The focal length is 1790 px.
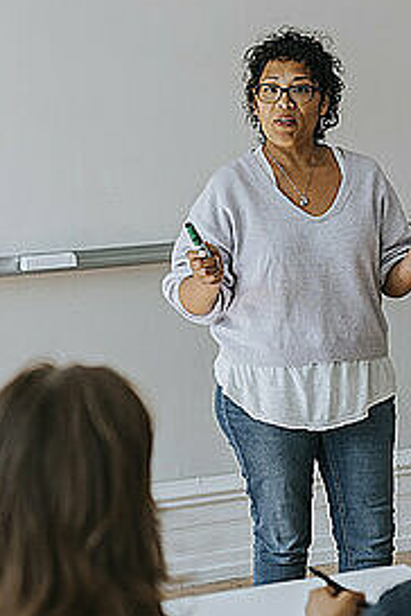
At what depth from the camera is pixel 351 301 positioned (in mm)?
3704

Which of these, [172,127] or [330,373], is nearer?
[330,373]

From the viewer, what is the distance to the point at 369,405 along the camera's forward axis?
371cm

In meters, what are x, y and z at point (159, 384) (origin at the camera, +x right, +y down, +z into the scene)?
(-0.13, 0.21, 4.91)

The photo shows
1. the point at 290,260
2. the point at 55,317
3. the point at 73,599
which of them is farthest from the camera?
the point at 55,317

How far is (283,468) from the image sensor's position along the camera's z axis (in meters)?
3.69

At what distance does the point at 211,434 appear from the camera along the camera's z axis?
499 cm

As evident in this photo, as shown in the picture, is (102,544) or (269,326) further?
(269,326)

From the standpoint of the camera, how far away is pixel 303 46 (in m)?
3.78

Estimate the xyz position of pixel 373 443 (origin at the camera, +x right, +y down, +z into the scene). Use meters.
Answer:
(0.35, 0.28, 3.73)

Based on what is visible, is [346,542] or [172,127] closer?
[346,542]

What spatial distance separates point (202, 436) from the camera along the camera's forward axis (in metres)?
4.98

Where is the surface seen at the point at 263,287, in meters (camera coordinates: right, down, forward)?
(0.12, -0.04, 3.68)

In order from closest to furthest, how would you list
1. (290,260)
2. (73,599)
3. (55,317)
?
(73,599)
(290,260)
(55,317)

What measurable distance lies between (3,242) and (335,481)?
1.26 meters

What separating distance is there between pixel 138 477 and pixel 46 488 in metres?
0.10

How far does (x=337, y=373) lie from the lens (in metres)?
3.69

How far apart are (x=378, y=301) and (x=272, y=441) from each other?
379mm

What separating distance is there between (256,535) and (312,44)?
105 cm

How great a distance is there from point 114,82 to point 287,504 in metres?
1.45

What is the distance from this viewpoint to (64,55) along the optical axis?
4610 millimetres

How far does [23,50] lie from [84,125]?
0.83ft

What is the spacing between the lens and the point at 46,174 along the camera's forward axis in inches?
182
